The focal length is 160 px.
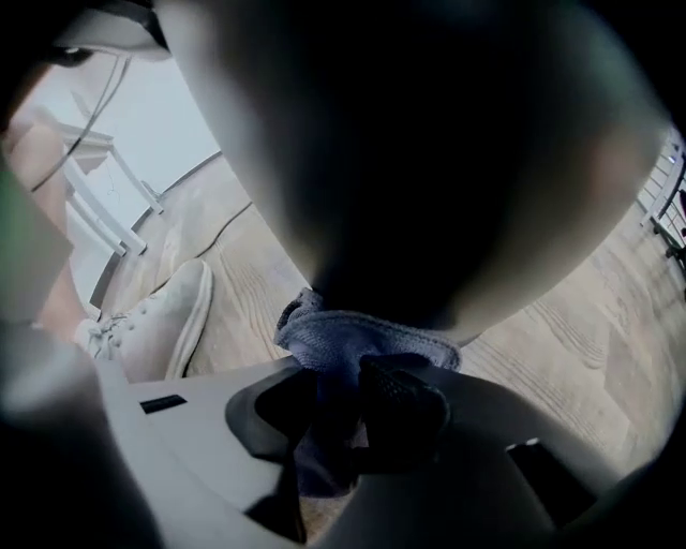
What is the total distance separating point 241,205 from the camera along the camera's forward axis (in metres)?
0.349

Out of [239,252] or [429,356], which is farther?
[239,252]

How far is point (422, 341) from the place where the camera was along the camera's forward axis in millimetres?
80

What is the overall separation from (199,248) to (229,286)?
18.7 centimetres

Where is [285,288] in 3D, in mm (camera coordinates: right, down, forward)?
(-67, 19, 186)

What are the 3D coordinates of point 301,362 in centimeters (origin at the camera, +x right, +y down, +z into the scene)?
(-2.3, 5.1, 8.4)

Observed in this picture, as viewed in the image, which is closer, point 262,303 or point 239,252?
point 262,303

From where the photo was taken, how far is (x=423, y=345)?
0.262 ft

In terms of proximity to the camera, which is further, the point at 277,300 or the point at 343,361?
the point at 277,300

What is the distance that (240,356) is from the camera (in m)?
0.146

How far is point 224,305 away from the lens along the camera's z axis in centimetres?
18.9

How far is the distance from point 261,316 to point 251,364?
52 millimetres

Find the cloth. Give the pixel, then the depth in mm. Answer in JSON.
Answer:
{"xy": [359, 338], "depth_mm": 89}

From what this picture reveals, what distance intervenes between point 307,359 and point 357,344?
3.0cm

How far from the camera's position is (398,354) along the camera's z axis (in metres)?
0.085

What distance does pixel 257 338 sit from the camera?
0.156 metres

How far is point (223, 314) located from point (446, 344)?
0.237m

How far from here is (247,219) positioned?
0.300m
